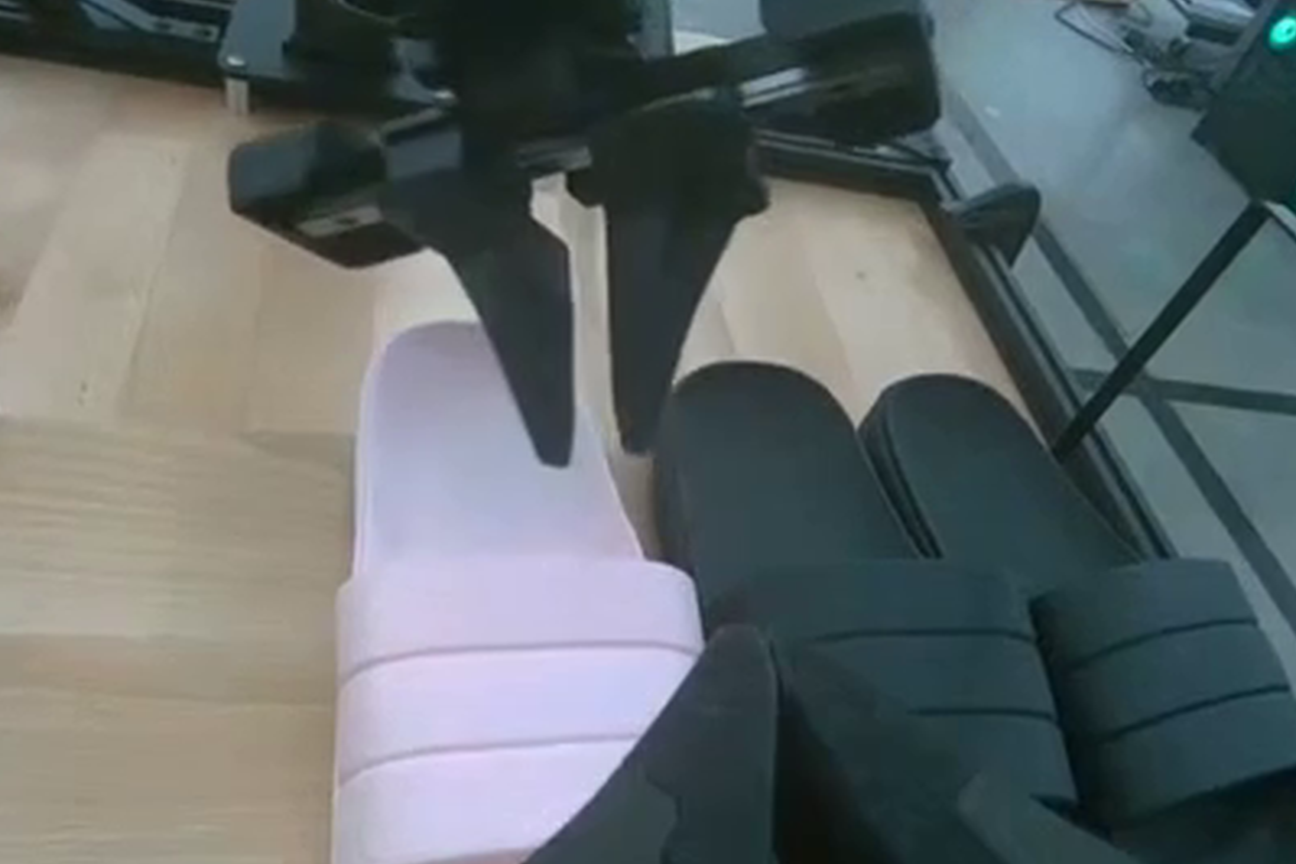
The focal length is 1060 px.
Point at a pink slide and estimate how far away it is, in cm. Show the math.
Location: (521, 635)
Edge pixels: (339, 605), (696, 615)
Size in the image = sqrt((696 - 339)^2 + (615 - 605)^2) = 357 px
Actual size ≈ 8.7 cm
Depth = focal length * actual size / size in the image = 1060 * 8.7 / 357 = 25.8 cm
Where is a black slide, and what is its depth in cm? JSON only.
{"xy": [1141, 712], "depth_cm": 28.7}
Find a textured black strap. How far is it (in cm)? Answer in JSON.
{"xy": [917, 622], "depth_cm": 27.7}
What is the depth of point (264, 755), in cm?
27.8
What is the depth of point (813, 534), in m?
0.329
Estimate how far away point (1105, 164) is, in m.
3.133
